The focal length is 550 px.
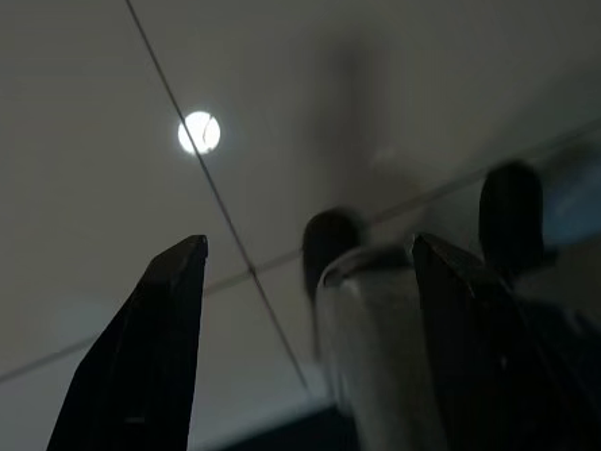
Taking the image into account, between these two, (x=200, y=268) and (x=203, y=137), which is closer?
(x=200, y=268)

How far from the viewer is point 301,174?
63.2 centimetres

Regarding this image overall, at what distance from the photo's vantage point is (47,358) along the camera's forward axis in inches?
25.50

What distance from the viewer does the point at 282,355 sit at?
0.667m

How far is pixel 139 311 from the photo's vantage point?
0.269ft

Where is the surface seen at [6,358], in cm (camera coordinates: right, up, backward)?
(-35.0, -15.8, -64.5)

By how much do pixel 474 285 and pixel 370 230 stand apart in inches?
22.22

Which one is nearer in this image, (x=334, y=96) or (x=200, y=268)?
(x=200, y=268)

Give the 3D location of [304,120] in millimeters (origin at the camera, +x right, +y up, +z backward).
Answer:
(4, 119, -622)

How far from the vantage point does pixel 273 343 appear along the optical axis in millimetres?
663

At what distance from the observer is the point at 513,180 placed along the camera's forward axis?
0.625 meters

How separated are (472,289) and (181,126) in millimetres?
562

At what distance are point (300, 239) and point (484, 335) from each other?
0.565 meters

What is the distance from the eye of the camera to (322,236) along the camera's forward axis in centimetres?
62.9

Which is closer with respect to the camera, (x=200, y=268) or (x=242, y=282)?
(x=200, y=268)

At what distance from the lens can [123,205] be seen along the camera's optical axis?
0.621 meters

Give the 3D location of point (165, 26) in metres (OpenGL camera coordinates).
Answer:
(-0.149, 0.219, -0.590)

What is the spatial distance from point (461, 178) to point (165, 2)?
0.387 metres

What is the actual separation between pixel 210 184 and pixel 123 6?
8.52 inches

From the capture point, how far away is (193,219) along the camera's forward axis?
0.631m
